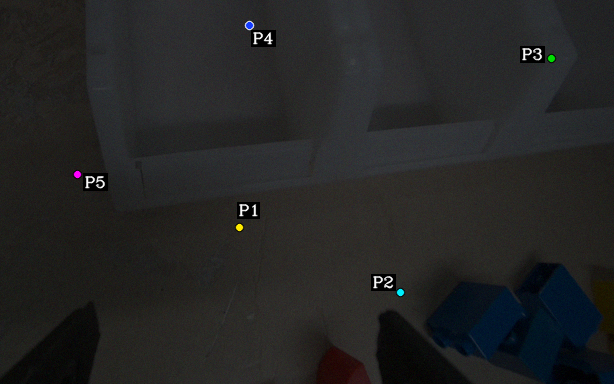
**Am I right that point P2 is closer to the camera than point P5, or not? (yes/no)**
no

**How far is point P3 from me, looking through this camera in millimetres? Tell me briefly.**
The depth of point P3 is 200 mm.

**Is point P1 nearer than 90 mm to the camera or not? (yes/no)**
no

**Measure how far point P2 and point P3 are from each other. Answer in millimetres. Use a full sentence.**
Taking depth into account, point P2 and point P3 are 150 mm apart.

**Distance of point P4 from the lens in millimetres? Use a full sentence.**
From the look of it, point P4 is 216 mm from the camera.

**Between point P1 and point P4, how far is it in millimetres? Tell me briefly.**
Point P4 and point P1 are 131 mm apart.

